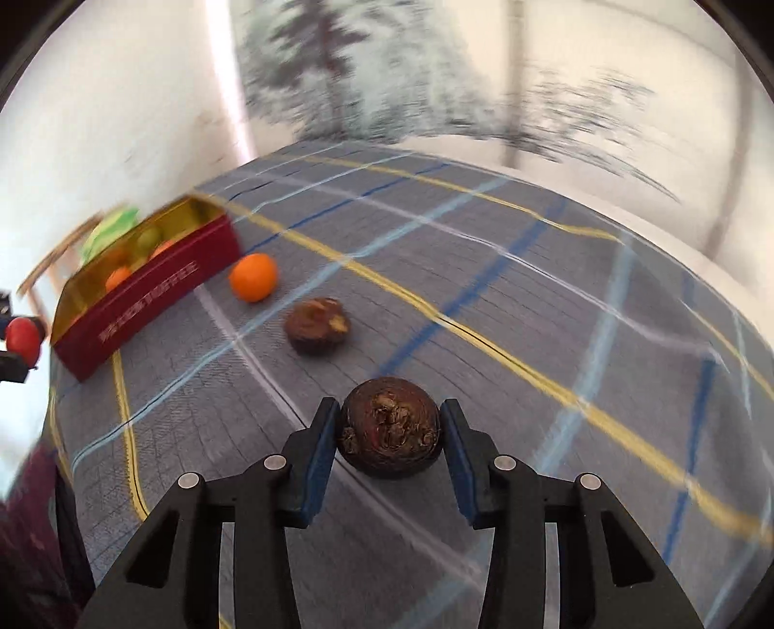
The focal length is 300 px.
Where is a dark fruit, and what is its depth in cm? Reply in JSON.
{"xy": [390, 436], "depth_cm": 10.2}
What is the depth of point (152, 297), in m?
0.211
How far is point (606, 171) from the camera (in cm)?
41.1
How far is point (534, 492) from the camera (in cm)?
6.2
